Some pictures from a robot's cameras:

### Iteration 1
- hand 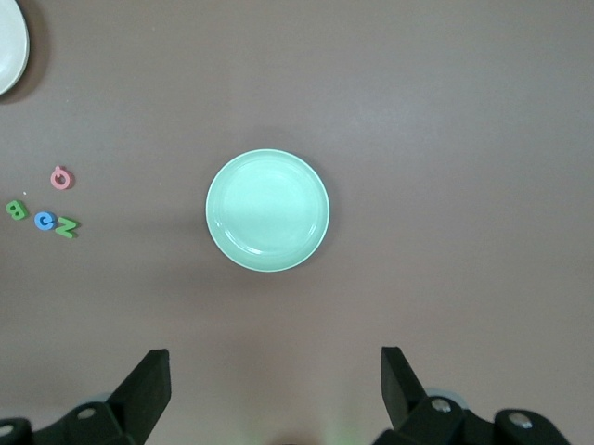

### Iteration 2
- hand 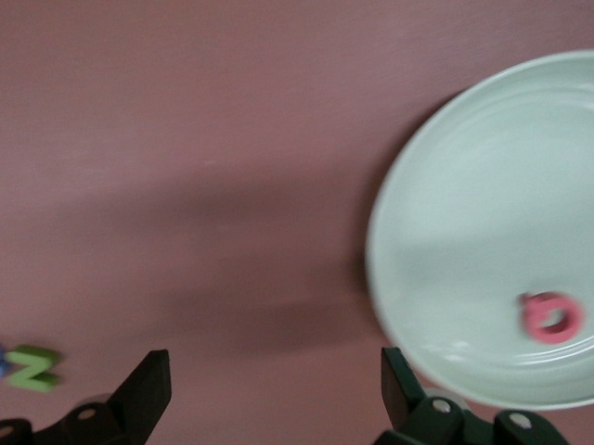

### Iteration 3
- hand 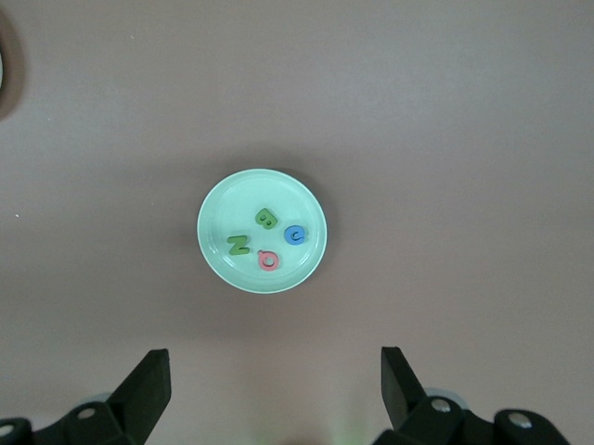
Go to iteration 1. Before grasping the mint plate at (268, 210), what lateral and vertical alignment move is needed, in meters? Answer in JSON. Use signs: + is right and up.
{"right_m": -0.036, "up_m": 0.031}
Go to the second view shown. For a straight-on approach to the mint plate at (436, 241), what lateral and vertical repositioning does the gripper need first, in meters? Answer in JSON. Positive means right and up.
{"right_m": 0.093, "up_m": 0.043}
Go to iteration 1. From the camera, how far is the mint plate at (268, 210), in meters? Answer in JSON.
{"result_m": 0.595}
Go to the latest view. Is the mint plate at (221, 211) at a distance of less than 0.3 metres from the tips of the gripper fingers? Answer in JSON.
{"result": false}
